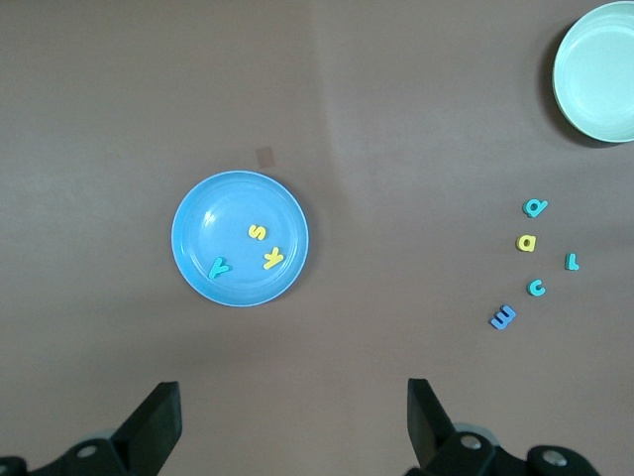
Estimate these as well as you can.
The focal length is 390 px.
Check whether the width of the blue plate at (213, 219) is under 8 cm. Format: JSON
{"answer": false}
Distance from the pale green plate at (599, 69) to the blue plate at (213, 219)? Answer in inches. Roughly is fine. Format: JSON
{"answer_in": 24}
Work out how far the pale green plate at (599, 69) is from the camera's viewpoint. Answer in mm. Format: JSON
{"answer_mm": 564}
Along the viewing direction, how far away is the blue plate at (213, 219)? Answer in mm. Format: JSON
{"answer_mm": 570}
